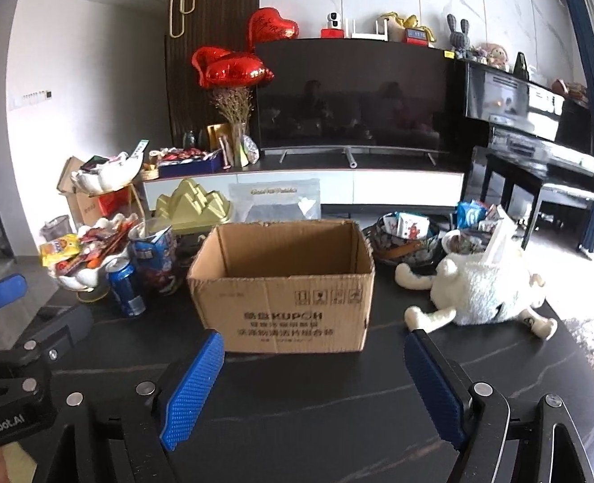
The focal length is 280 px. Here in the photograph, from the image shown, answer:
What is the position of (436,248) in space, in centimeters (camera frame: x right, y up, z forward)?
(31.4, -1.3, 56.6)

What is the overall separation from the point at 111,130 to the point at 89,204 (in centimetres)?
93.1

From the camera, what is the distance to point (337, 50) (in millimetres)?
1343

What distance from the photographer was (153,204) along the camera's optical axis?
160.2 cm

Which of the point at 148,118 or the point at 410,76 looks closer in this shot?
the point at 410,76

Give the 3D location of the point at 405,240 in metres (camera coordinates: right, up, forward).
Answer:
(0.225, 0.004, 0.542)

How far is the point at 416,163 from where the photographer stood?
59.99 inches

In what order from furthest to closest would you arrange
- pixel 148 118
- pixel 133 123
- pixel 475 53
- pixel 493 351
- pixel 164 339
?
pixel 148 118 → pixel 133 123 → pixel 475 53 → pixel 164 339 → pixel 493 351

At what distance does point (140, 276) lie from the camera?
50.6 cm

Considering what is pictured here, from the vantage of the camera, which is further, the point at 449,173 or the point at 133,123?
the point at 133,123

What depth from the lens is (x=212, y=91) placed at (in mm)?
1471

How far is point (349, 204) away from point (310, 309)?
1268 mm

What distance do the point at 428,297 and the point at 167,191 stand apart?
155.4 cm

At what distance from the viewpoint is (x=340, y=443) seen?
0.264 metres

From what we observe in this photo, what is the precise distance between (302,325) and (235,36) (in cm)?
184.4

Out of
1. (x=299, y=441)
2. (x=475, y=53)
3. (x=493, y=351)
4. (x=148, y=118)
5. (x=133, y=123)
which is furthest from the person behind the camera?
(x=148, y=118)

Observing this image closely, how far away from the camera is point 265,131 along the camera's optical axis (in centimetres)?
164.7

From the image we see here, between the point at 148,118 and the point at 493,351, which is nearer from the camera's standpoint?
the point at 493,351

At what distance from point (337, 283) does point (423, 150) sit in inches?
65.48

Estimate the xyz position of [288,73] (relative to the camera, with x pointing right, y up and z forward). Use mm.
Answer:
(-67, 1019, 1445)

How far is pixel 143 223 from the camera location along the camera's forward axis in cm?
53.0

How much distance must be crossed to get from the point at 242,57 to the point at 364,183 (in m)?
0.986

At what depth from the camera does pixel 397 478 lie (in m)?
0.210
